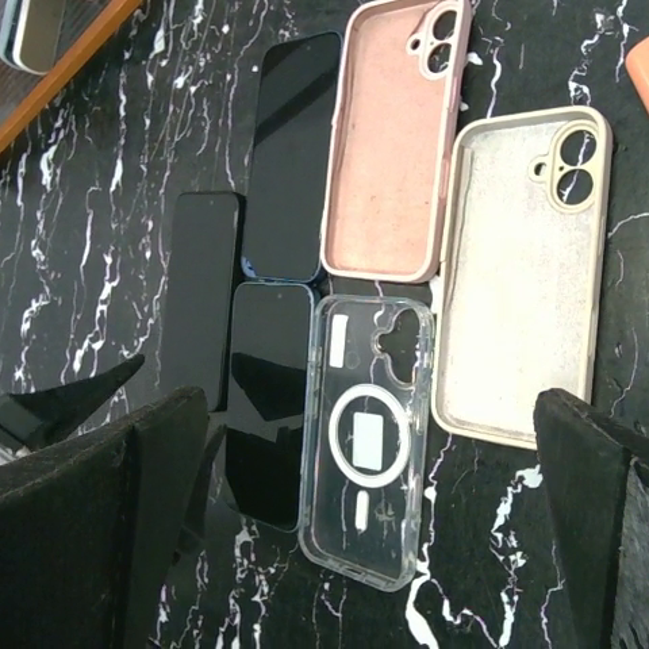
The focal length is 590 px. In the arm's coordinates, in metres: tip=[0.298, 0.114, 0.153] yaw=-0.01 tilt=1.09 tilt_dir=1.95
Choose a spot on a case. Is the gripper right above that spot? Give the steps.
Case: at (526, 212)
Where the gripper would land: (560, 392)
Gap right in the picture: about -0.012 m
Gap up in the picture: about 0.083 m
Picture right, in the arm's axes = (cos(yaw), sin(yaw)) = (cos(-0.01), sin(-0.01)) = (1.000, -0.010)
Picture up, in the arm's axes = (-sin(yaw), cos(yaw)) = (0.010, 1.000)
Move = gap right * picture right + gap up * picture up = -0.012 * (1.000, -0.010) + 0.083 * (0.010, 1.000) = (-0.011, 0.083) m
Goal = tip + move = (0.298, 0.114) + (-0.011, 0.083) = (0.287, 0.197) m
Length of the move = sqrt((-0.011)^2 + 0.083^2) = 0.084 m
Lined up (within 0.02 m)? 0.084 >= 0.02, so no
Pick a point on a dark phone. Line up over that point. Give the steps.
Dark phone: at (272, 311)
Where the gripper would land: (560, 392)
Gap right in the picture: about -0.173 m
Gap up in the picture: about 0.048 m
Picture right, in the arm's axes = (cos(yaw), sin(yaw)) = (cos(-0.01), sin(-0.01)) = (1.000, -0.010)
Picture up, in the arm's axes = (-sin(yaw), cos(yaw)) = (0.010, 1.000)
Move = gap right * picture right + gap up * picture up = -0.173 * (1.000, -0.010) + 0.048 * (0.010, 1.000) = (-0.173, 0.050) m
Goal = tip + move = (0.298, 0.114) + (-0.173, 0.050) = (0.125, 0.164) m
Length of the move = sqrt((-0.173)^2 + 0.050^2) = 0.180 m
Lined up before moving (within 0.02 m)? 0.180 >= 0.02, so no
